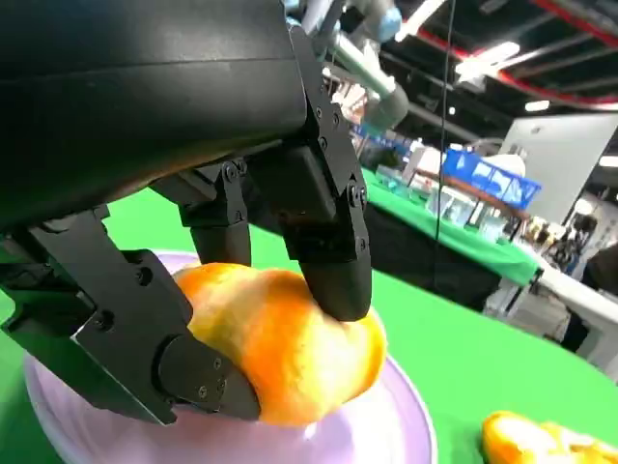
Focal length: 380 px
1. Where in the image can you see the plate?
[386, 435]
